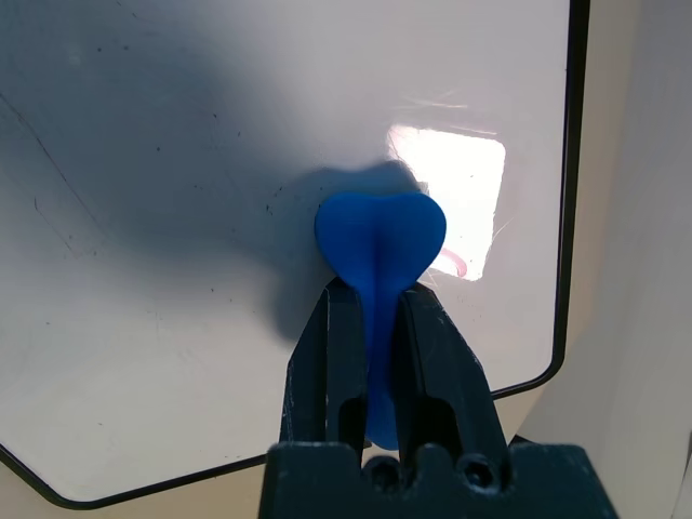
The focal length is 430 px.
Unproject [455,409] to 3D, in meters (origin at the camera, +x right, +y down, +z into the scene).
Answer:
(0.021, 0.027, 0.076)

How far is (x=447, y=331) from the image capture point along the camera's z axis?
3.72 inches

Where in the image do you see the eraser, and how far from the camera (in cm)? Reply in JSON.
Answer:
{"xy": [377, 244], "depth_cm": 11.0}

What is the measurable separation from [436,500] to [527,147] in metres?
0.115

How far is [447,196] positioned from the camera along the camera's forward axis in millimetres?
138

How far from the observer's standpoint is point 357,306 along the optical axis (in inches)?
4.00

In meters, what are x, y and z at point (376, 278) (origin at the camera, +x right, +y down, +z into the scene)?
(0.010, 0.005, 0.111)

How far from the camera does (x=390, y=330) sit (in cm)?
11.1

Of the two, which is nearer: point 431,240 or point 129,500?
point 431,240

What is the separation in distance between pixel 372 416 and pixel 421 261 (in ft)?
0.145

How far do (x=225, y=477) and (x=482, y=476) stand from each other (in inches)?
5.92

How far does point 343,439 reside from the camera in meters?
0.074

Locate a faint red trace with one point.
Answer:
[458, 265]

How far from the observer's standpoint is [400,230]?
109 millimetres

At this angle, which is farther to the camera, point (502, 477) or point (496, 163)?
point (496, 163)

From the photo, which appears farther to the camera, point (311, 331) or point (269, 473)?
point (311, 331)

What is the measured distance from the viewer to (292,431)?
0.072 metres

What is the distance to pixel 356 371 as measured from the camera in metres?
0.083

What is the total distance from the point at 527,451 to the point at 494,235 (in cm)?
9.9
